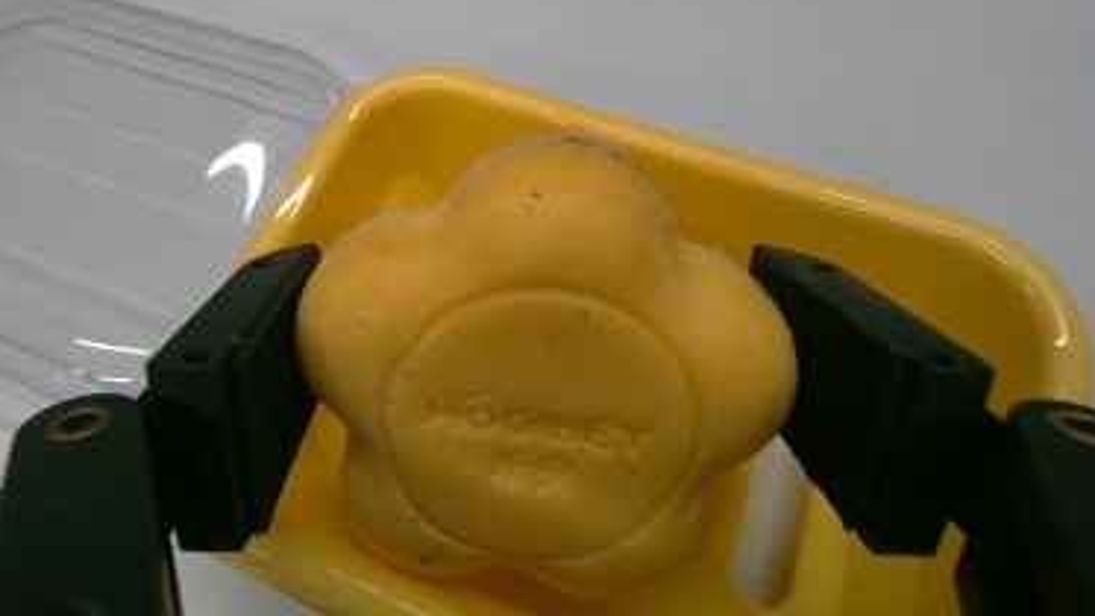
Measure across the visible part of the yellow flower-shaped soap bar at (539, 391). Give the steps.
Actual size ≈ 4.9 cm
Endpoints: (368, 224), (689, 537)
Apparent size = √((689 − 368)² + (537 − 224)²) = 448 px
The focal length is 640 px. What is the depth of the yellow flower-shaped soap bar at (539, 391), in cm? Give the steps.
Depth = focal length × actual size ÷ apparent size = 640 × 4.9 ÷ 448 = 7.0 cm
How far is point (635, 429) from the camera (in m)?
0.066
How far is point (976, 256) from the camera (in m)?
0.102
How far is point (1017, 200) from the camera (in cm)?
14.5
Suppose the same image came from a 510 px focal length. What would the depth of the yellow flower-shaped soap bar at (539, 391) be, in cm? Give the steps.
Depth = focal length × actual size ÷ apparent size = 510 × 4.9 ÷ 448 = 5.6 cm
